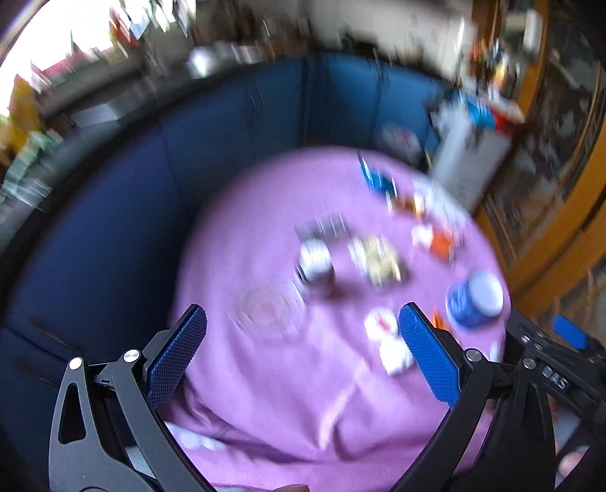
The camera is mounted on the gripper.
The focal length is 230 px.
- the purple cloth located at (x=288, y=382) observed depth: 219 mm
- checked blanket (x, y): No checked blanket in this image
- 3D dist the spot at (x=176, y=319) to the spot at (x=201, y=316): 205 mm
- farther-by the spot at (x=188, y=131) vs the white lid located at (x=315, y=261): 116 mm
